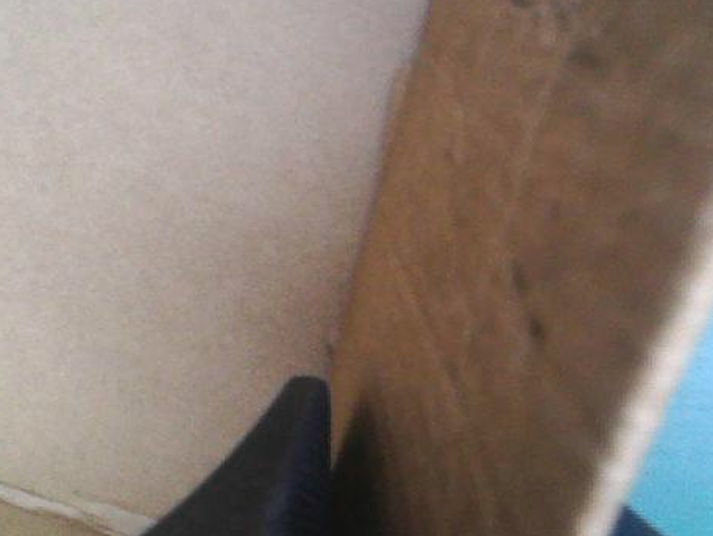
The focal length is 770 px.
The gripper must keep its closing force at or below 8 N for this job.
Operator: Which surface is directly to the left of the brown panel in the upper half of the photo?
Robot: The pale, whitish surface
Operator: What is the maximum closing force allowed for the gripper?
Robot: The maximum closing force allowed is 8 N.
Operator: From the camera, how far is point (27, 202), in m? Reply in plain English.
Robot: About 0.166 m from the camera.
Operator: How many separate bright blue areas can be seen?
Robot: There is one bright blue area.
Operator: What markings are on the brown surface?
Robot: Dark spots and faint streaks
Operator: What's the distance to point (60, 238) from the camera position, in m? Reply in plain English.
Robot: 0.167 m, roughly.
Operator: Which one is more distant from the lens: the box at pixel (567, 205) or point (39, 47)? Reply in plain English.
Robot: My answer is point (39, 47).
